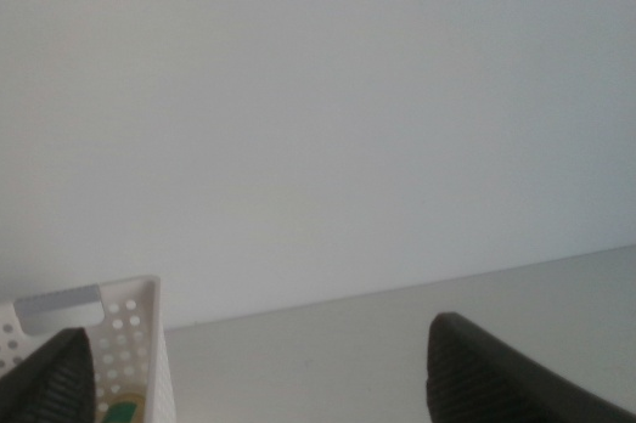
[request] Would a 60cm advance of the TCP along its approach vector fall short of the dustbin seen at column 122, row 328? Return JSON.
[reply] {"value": false}
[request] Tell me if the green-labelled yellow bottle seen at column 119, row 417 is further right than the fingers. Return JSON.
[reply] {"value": false}
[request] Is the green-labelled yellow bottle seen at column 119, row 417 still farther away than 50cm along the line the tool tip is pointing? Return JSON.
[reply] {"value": false}
